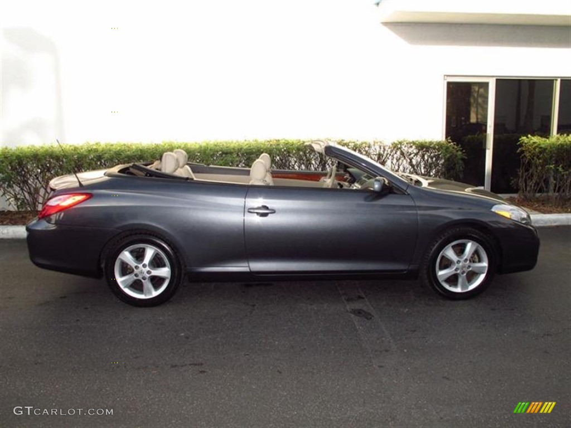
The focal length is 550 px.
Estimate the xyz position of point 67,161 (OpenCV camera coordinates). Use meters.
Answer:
(-3.33, -0.81, 8.48)

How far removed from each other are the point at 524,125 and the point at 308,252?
7.53m

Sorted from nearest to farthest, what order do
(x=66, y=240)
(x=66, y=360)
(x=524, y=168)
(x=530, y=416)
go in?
(x=530, y=416), (x=66, y=360), (x=66, y=240), (x=524, y=168)

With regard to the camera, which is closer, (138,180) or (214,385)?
(214,385)

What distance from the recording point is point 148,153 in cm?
868

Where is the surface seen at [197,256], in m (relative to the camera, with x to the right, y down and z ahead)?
(-0.77, 0.37, 4.85)

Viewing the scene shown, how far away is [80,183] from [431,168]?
635 centimetres

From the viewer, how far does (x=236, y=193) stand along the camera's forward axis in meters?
4.90

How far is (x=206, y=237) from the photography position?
483 cm

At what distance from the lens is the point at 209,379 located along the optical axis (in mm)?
3658

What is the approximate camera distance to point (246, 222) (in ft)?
15.8

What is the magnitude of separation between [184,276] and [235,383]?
1833 millimetres

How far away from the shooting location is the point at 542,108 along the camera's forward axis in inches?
422

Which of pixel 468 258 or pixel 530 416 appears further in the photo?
pixel 468 258

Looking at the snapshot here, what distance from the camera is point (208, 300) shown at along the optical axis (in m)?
5.18

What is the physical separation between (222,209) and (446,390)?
2.36 meters

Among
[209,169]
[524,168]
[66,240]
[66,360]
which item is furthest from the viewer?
[524,168]

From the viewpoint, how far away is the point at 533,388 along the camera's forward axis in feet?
11.6

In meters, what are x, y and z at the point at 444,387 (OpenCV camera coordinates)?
(1.02, 1.11, 3.55)

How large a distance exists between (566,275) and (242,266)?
11.9ft

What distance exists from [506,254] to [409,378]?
2018 millimetres

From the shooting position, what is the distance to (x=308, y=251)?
16.0 feet

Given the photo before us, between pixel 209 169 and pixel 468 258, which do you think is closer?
pixel 468 258
